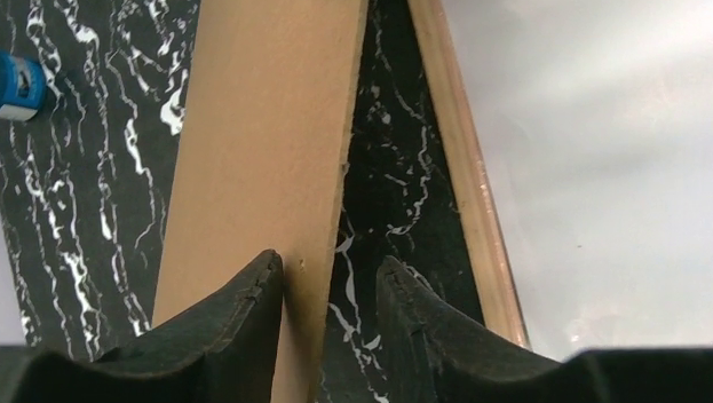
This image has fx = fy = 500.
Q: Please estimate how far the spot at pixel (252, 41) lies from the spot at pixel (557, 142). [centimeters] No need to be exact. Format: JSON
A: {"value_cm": 21}
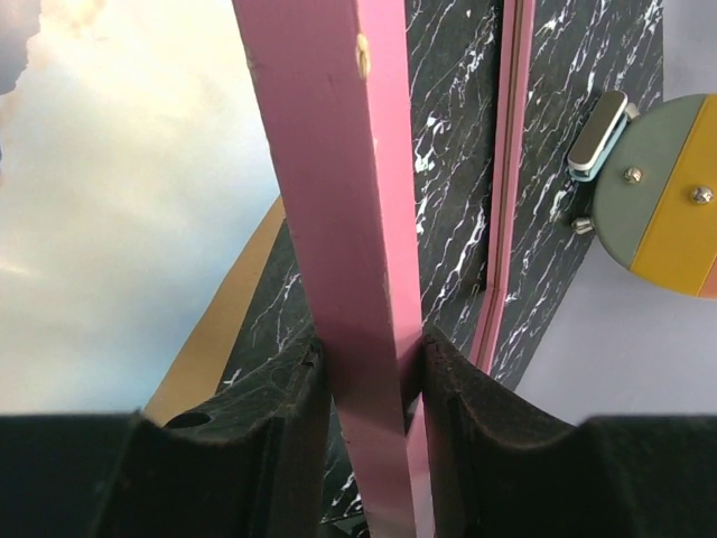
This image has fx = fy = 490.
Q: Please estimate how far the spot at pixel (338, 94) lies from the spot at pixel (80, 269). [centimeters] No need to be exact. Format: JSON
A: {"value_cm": 16}
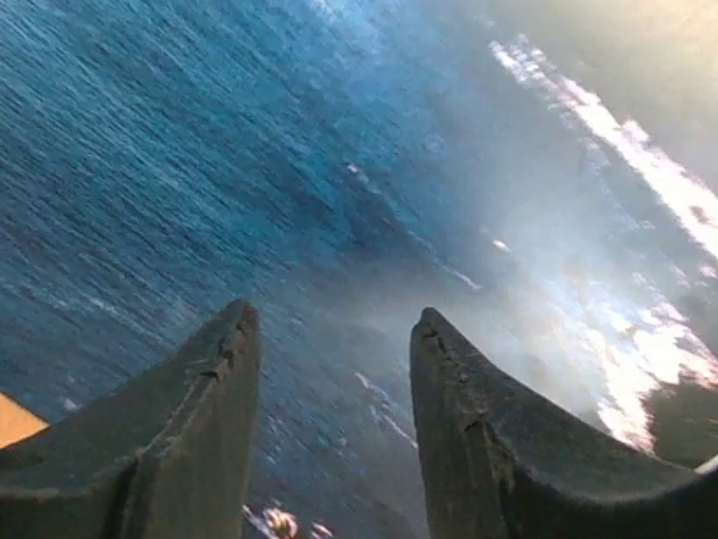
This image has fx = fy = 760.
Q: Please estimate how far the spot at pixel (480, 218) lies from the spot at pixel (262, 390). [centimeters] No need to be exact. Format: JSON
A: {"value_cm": 7}
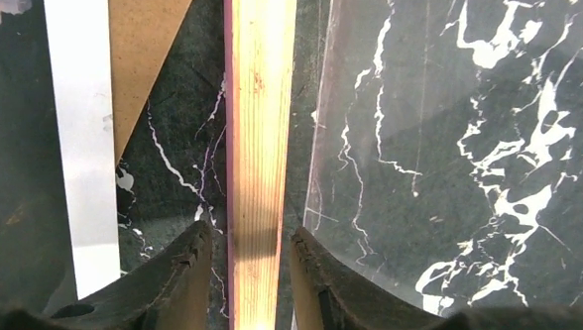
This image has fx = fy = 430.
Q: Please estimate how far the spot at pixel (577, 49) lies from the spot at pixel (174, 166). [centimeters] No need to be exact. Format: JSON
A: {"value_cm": 15}
